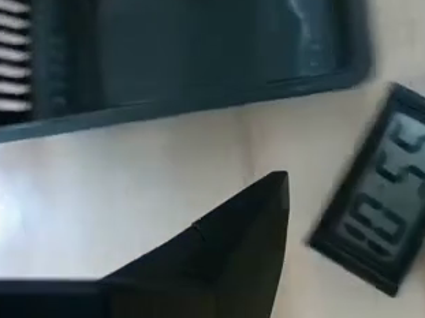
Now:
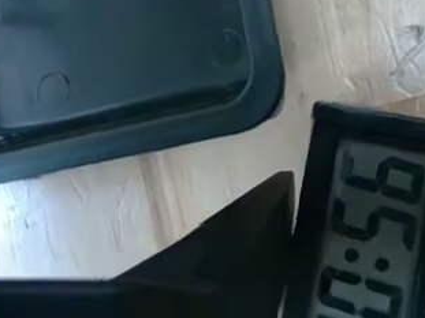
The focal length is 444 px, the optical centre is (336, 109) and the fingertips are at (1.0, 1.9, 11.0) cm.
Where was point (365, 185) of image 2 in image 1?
[405, 147]
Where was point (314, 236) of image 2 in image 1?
[359, 168]
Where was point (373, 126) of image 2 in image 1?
[422, 106]
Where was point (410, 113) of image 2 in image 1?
out of view
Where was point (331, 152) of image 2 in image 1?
[387, 118]
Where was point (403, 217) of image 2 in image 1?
[424, 176]
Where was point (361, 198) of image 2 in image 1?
[399, 154]
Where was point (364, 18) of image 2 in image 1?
[409, 40]
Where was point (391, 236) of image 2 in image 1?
[411, 185]
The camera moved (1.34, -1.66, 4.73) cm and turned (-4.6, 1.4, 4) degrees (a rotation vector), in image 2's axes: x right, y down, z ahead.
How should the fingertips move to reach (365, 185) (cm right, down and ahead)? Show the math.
Same point in image 1: (405, 147)
Lens distortion: small
Without the rotation = (405, 147) rotated by (4.6, -1.4, -4) degrees = (395, 107)
Shift in y = 107 - 185 = -78 px
Pixels from centre = 107 - 109 = -2 px
Depth = (focal length · move down - pixels from centre · move ahead) / shift = (444 · (-1.66) - (-2) · 4.73) / (-78) = (-737.04 - (-9.46)) / (-78) = -727.58 / (-78) = 9.3 cm
Right of the camera = (x - centre x) · depth / focal length = (365 - 336) · 9.3 / 444 = 0.6 cm
Down from the camera = (y - centre y) · depth / focal length = (185 - 109) · 9.3 / 444 = 1.6 cm
From the fingertips = (right, down, depth) - fingertips = (0.6, 1.6, 9.3) - (1.0, 1.9, 11.0) = (-0.4, -0.3, -1.7) cm
If I closed now, would that point be between the fingertips? yes
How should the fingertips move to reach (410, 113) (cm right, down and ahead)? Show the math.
Same point in image 1: out of view, so can't triangulate
Estimated depth ≈ 11.0 cm
Right of the camera = (x - centre x) · depth / focal length = (410 - 336) · 11.0 / 444 = 1.8 cm
Down from the camera = (y - centre y) · depth / focal length = (113 - 109) · 11.0 / 444 = 0.1 cm
From the fingertips = (right, down, depth) - fingertips = (1.8, 0.1, 11.0) - (1.0, 1.9, 11.0) = (0.8, -1.8, 0.0) cm
If I closed now, would that point be between the fingertips? maybe
